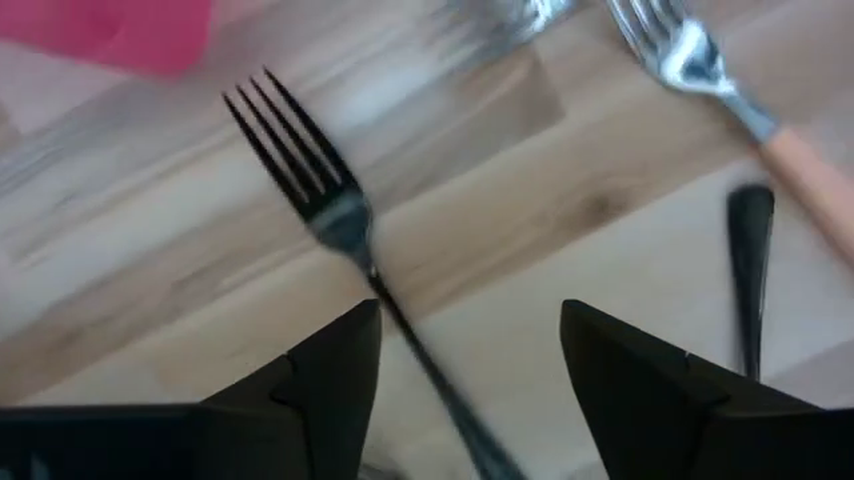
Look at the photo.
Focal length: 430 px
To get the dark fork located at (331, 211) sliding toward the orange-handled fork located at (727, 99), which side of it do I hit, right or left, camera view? left
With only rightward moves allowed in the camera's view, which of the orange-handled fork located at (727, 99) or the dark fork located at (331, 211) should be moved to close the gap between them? the dark fork
